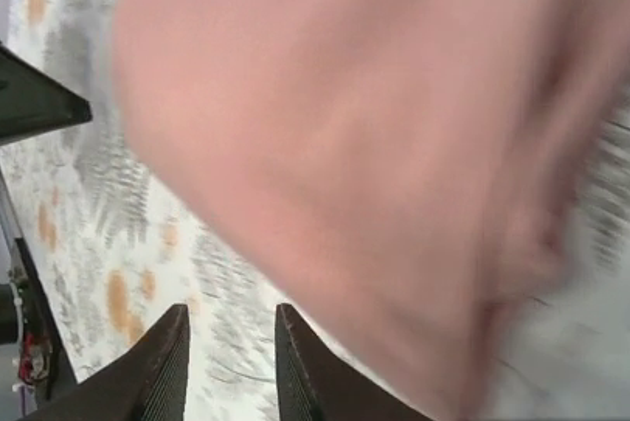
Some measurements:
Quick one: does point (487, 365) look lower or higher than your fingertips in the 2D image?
Point (487, 365) is lower in the 2D image.
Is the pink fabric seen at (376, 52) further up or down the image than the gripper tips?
In the image, the pink fabric seen at (376, 52) appears further up.
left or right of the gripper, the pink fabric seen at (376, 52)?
Hmm, right.
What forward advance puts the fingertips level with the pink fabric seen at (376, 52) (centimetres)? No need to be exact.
The pink fabric seen at (376, 52) is 5 cm ahead.
